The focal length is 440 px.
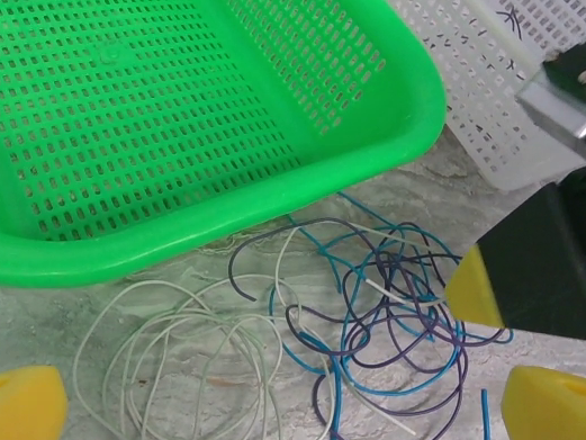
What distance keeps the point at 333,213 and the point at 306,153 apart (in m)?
0.05

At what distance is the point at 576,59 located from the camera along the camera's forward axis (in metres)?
0.18

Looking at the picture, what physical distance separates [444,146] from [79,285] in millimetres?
321

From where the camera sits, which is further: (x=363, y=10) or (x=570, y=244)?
(x=363, y=10)

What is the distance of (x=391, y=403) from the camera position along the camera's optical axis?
9.78 inches

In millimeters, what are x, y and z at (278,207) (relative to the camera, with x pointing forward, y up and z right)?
(173, 5, -6)

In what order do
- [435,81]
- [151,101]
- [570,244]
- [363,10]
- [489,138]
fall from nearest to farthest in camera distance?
[570,244] → [435,81] → [363,10] → [151,101] → [489,138]

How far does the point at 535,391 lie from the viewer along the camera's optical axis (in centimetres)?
8.4

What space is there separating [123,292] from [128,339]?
0.03 meters

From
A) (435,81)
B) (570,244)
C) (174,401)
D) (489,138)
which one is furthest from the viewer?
(489,138)

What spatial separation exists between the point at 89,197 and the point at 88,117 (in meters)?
0.06

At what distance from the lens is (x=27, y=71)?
27.2cm

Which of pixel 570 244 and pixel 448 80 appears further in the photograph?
pixel 448 80

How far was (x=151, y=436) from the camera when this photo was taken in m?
0.20

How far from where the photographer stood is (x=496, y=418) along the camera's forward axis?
0.871 ft

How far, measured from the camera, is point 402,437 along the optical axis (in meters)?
0.24

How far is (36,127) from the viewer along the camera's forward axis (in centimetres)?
25.4

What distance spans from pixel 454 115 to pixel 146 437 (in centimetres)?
32.2

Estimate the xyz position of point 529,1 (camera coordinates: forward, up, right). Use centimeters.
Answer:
(49.4, 24.0, 26.0)

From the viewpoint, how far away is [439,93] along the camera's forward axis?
0.24m

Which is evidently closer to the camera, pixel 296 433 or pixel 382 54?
pixel 296 433

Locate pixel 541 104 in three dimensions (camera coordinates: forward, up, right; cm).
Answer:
(19.2, 5.0, 10.6)

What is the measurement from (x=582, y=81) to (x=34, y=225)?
26.2 cm
